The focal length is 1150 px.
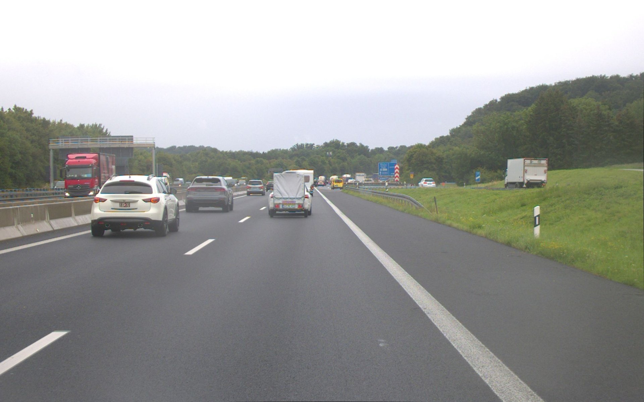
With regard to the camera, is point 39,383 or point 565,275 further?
point 565,275

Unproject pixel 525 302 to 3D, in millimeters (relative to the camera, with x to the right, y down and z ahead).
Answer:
(2602, 1319, 14512)

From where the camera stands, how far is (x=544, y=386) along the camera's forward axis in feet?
28.2

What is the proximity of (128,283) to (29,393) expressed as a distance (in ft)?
29.3

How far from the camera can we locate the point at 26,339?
11.0 meters

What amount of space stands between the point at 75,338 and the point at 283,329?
2.14 m

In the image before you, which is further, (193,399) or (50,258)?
(50,258)

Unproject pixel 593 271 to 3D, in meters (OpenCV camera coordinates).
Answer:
(4.72, 1.28, 19.77)

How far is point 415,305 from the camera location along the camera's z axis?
565 inches

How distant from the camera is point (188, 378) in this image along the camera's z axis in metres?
8.84

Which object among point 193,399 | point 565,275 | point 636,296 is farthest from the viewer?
point 565,275

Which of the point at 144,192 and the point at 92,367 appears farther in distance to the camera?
the point at 144,192

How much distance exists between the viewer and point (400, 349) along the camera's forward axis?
10.5m

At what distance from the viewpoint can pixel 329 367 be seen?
30.9ft

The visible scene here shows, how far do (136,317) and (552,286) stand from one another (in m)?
6.73

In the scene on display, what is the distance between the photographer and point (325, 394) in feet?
27.3

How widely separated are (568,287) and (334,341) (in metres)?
6.70

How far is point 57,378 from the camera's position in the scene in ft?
28.9

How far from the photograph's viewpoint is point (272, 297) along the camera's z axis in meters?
15.1

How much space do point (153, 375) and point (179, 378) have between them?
0.22 meters

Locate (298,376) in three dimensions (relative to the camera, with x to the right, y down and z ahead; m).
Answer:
(-0.17, 1.40, 8.97)

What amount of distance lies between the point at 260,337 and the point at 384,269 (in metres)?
8.32

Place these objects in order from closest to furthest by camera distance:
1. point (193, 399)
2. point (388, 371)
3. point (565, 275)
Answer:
1. point (193, 399)
2. point (388, 371)
3. point (565, 275)
